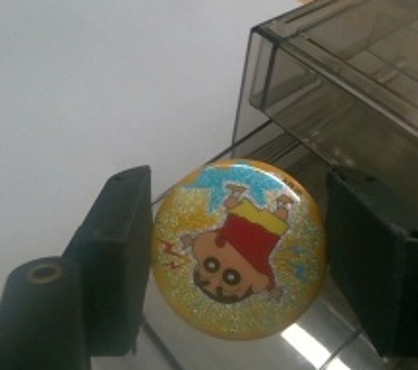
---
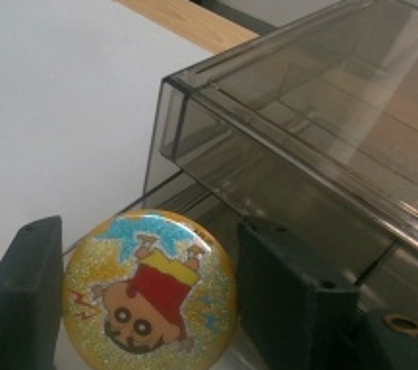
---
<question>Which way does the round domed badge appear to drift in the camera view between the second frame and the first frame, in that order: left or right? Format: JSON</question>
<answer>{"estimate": "right"}</answer>
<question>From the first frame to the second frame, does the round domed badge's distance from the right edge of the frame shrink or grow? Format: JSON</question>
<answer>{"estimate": "grow"}</answer>
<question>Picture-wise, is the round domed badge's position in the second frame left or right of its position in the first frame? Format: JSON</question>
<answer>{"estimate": "left"}</answer>
